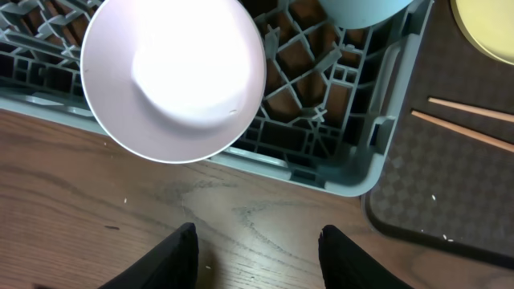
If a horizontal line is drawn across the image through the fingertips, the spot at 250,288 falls below it.
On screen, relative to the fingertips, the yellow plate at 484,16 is higher.
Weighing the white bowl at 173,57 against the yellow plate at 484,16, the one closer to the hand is the white bowl.
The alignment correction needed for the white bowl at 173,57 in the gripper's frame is 62 mm left and 46 mm up.
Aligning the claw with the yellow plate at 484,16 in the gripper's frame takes 242 mm right and 74 mm up.
